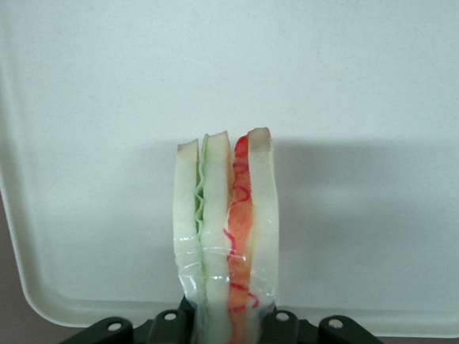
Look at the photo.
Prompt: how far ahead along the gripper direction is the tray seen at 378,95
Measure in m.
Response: 0.054 m

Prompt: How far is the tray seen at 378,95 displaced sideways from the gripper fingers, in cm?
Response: 9.3 cm right

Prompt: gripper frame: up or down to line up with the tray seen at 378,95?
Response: up

